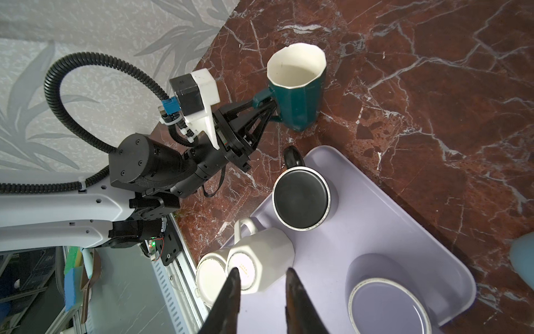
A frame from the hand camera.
Estimate the camera's range to the teal mug.

26.0 cm

Lateral offset direction of the teal mug relative to the TCP: left or right?

right

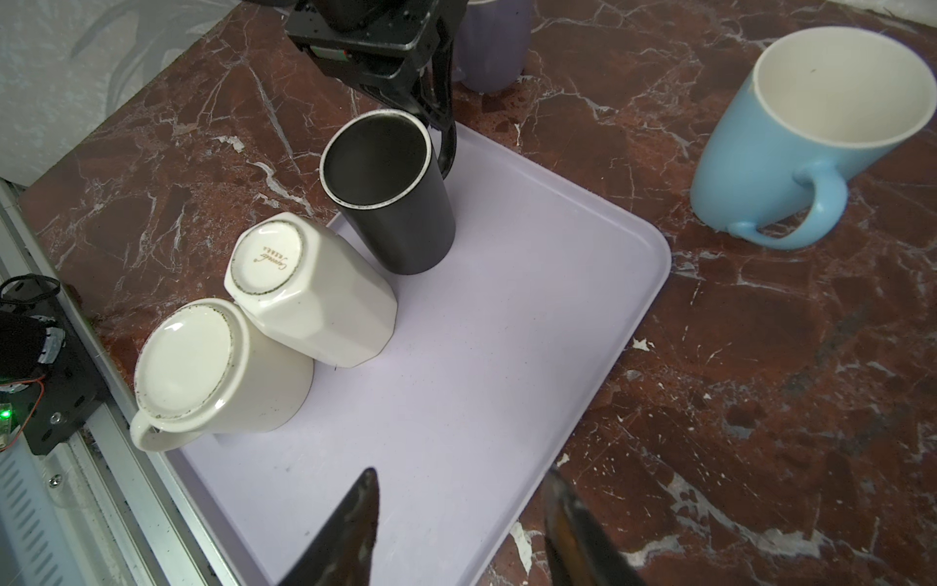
Estimate the camera's range to the lilac tray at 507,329.

26.9 cm

Lateral offset direction of the black mug relative to the TCP: left or right?

left

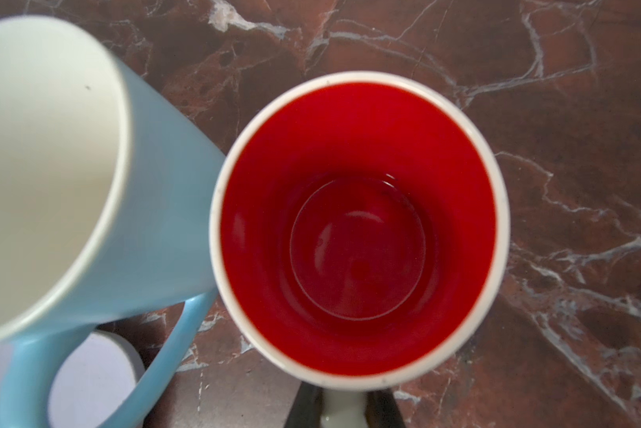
Estimate the camera's range to the blue mug at 168,211.

7.7 cm

Lateral offset direction of the blue mug at 168,211 relative to the TCP: left or right?

left

